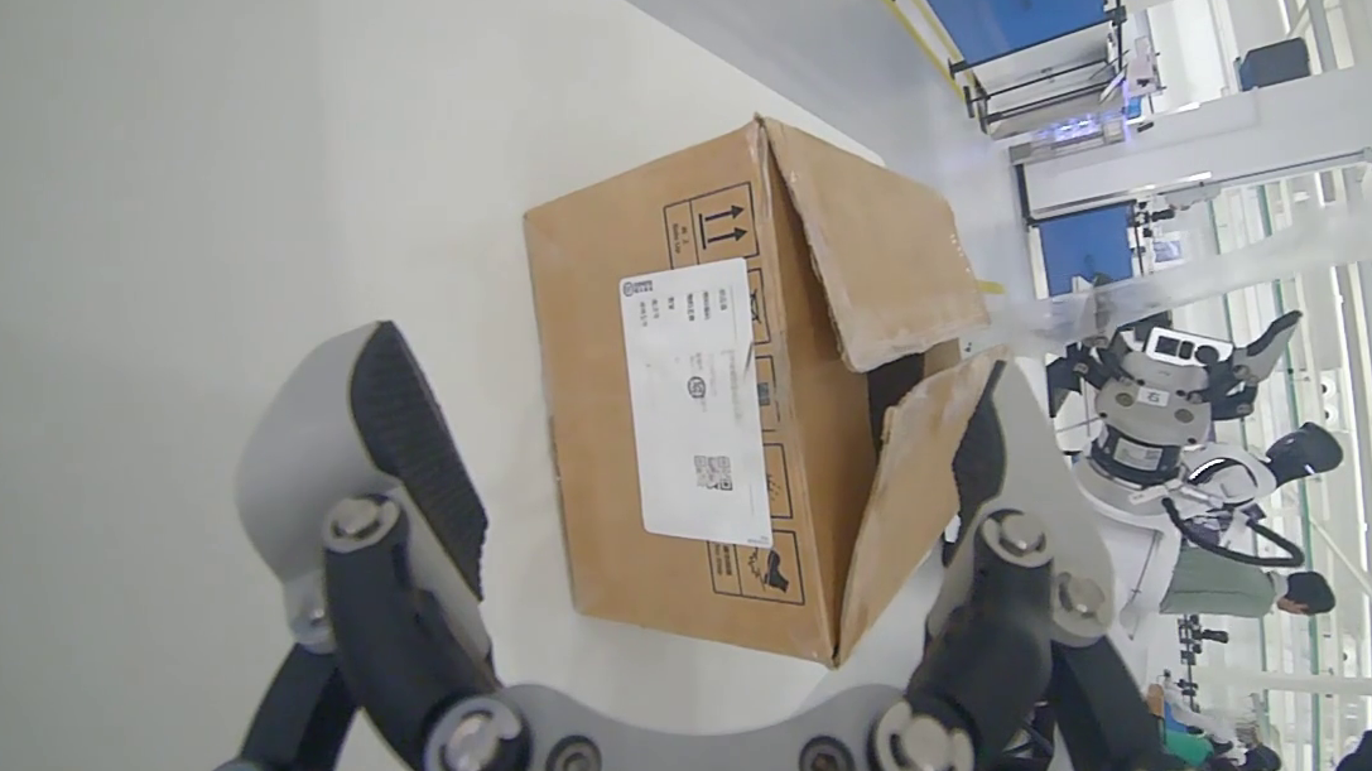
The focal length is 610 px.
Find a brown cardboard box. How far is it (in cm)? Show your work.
Position in the image: (855, 274)
Edge pixels: (737, 131), (805, 656)
Apparent span = sqrt((805 - 737)^2 + (656 - 131)^2) = 529 px
True span: about 23.5 cm
Depth = focal length * true span / apparent span = 610 * 23.5 / 529 = 27.1 cm
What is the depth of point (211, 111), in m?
0.230
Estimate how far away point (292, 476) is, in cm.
8.2
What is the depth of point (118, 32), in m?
0.207
